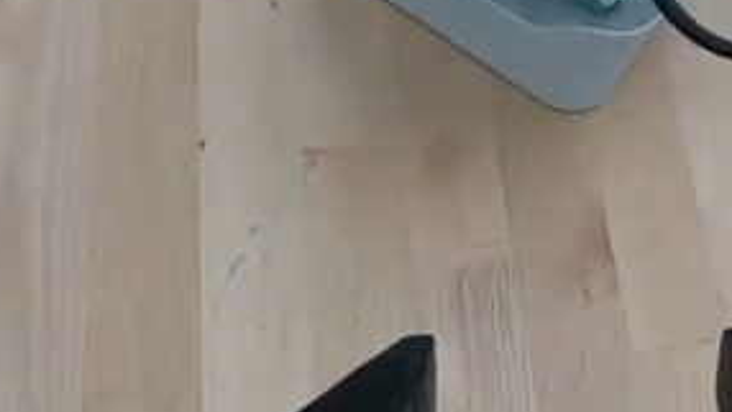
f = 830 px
**The spot at (541, 287) — depth?**
374 mm.

**The spot at (119, 47) — depth?**
427 mm.

**The spot at (390, 111) — depth?**
411 mm.

**The spot at (259, 154) — depth?**
403 mm.

**The spot at (702, 188) — depth?**
391 mm.

